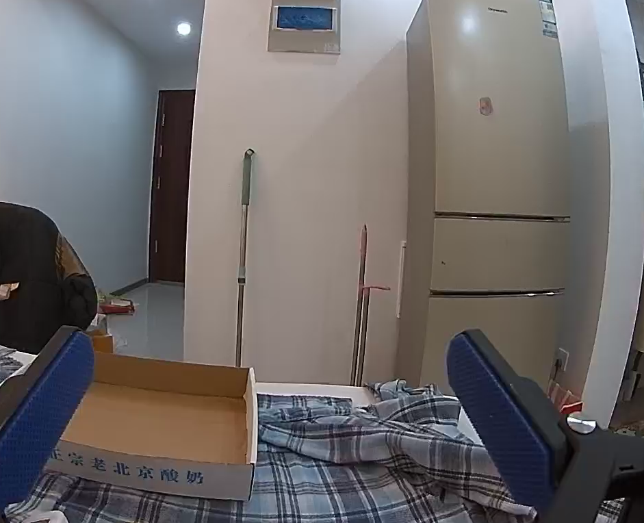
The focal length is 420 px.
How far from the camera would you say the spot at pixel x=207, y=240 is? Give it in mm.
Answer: 1755
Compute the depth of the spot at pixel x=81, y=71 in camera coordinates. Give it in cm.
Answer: 257.1
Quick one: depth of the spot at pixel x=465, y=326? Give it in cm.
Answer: 132.2
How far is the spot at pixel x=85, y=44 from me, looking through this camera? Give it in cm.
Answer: 252.9
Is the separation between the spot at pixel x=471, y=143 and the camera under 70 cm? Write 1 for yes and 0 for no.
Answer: 0
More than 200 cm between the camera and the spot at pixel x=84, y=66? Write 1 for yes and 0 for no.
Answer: 1
